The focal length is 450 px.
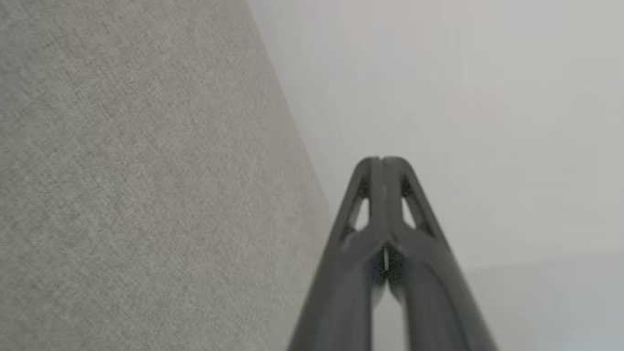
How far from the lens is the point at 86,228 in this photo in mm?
194

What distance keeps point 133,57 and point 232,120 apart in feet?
0.322

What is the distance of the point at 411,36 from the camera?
0.483m

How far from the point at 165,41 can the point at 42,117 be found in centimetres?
9.6

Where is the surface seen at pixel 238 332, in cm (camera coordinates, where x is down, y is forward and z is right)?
(9.2, 28.1, -4.2)

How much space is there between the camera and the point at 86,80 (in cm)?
20.3

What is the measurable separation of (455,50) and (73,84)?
398 millimetres

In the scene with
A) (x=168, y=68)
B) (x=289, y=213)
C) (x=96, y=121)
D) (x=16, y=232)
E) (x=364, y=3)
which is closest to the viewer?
(x=16, y=232)

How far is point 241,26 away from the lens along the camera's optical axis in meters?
0.372

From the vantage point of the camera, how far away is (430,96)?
524 millimetres

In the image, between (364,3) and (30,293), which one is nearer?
(30,293)

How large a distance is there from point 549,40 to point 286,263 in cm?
36.5

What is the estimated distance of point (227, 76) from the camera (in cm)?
32.6

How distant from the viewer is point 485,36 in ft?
1.514

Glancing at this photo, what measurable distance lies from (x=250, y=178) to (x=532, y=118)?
14.50 inches

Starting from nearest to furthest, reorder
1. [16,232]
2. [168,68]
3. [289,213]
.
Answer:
[16,232] → [168,68] → [289,213]

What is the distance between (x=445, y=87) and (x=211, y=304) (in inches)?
14.67

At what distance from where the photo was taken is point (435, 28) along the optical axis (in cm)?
46.9

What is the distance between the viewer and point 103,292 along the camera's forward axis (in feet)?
0.650

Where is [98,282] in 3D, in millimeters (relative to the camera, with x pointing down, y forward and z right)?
(42, 197, -84)

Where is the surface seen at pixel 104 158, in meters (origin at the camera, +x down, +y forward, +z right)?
(-0.008, 0.206, -0.088)

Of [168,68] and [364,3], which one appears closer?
[168,68]

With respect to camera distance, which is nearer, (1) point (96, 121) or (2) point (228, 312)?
(1) point (96, 121)
